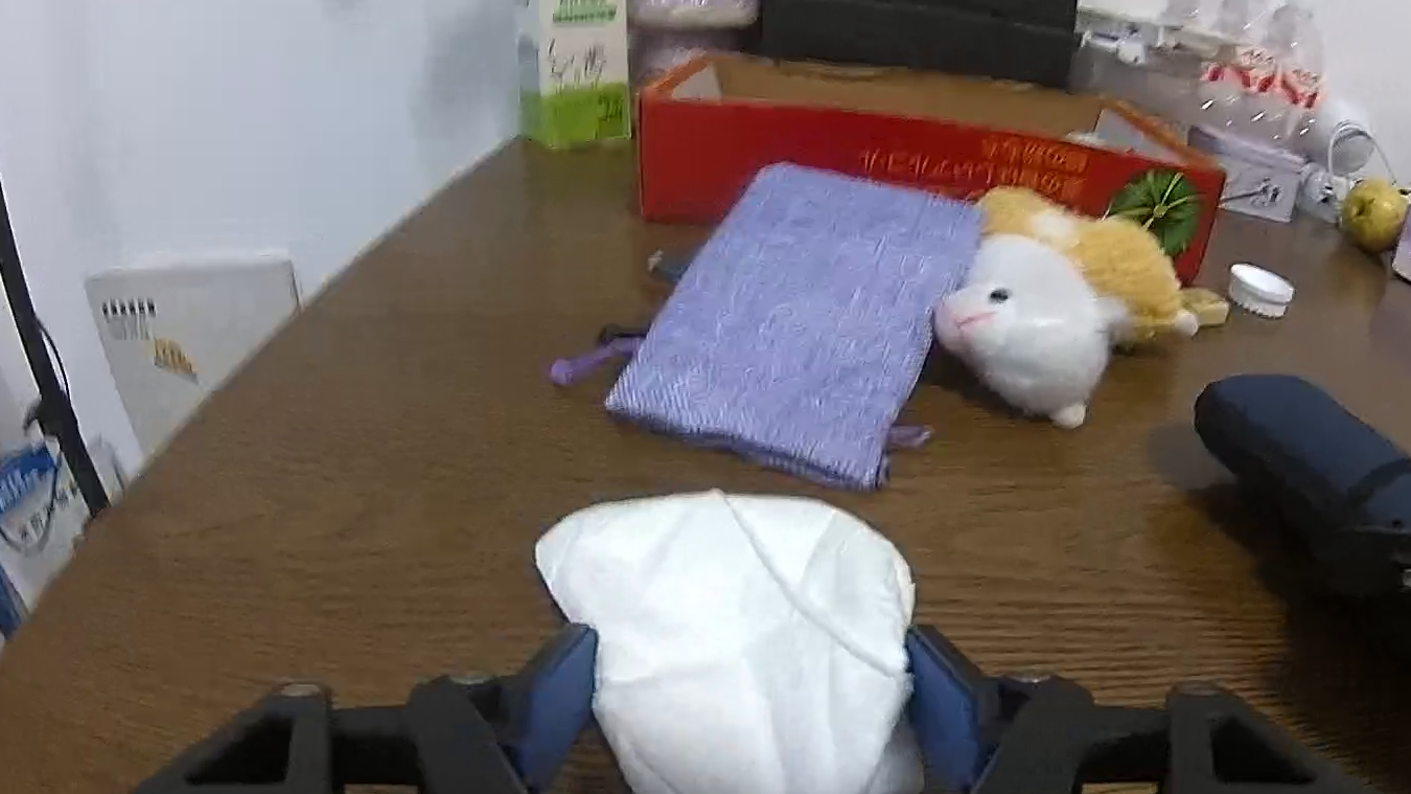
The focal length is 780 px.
**If a sonar at the camera pinged, whose echo would come back first, the white folded face mask or the purple knitted pouch?**
the white folded face mask

**If the camera focused exactly on the purple knitted pouch, would the white folded face mask be blurred because it lies behind the focus or in front of the focus?**
in front of the focus

**Using the usual image convention with the origin at the top-left corner, which has a greater row index: the purple knitted pouch or the white folded face mask?**
the white folded face mask

